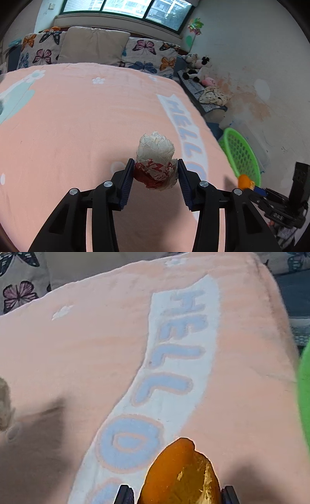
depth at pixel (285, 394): 20cm
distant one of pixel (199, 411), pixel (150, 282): Pixel (150, 282)
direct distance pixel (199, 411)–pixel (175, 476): 12cm
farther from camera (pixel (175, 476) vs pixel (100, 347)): Pixel (100, 347)
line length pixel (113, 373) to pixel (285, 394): 17cm
